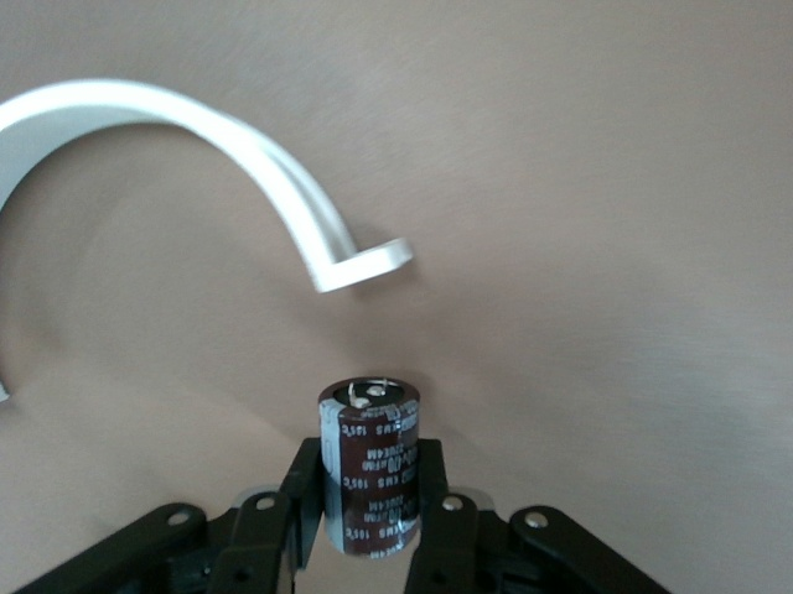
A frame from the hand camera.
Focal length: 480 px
Operator: Need depth of the white curved bracket from the camera. Answer in a sentence.
Robot: It's roughly 14.6 cm from the lens.
Operator: The electrolytic capacitor width? Tell me briefly.
Robot: Around 2.7 cm across.
Operator: Please estimate the real-world length of the electrolytic capacitor, taking its longest visible dimension. Tell me briefly.
Robot: Estimated 5.3 cm.
